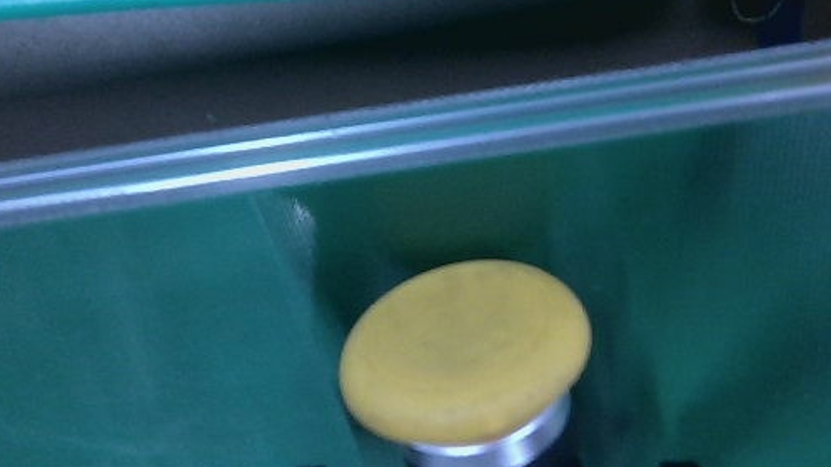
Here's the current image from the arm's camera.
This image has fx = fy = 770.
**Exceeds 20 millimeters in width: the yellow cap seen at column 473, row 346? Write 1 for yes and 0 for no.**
1

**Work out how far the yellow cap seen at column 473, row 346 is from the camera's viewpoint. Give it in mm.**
117

